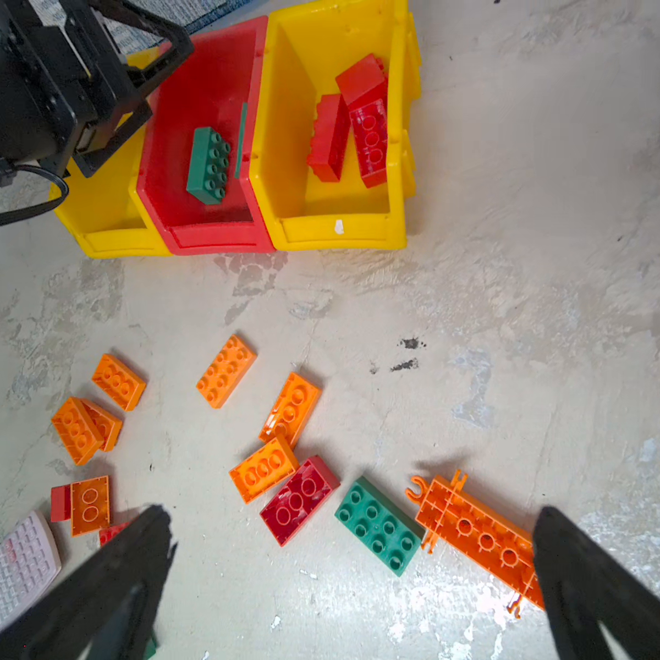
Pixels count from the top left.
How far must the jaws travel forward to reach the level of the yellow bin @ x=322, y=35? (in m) 0.325 m forward.
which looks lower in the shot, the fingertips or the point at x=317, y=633 In the shot, the point at x=317, y=633 appears lower than the fingertips.
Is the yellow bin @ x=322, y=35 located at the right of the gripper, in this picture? No
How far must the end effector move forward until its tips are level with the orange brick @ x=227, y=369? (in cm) 24.0 cm in the pointing direction.
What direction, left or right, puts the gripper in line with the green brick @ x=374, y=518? Easy: right.
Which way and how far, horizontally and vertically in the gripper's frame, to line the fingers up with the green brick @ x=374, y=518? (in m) The alignment correction needed for the green brick @ x=374, y=518 in the end effector's frame is 0.020 m to the right and 0.164 m down.
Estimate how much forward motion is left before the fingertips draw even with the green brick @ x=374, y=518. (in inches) That'd be 5.1 in.
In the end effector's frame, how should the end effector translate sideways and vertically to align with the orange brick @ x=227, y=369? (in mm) It's 115 mm to the left and 108 mm down.
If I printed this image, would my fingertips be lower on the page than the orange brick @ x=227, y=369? Yes.
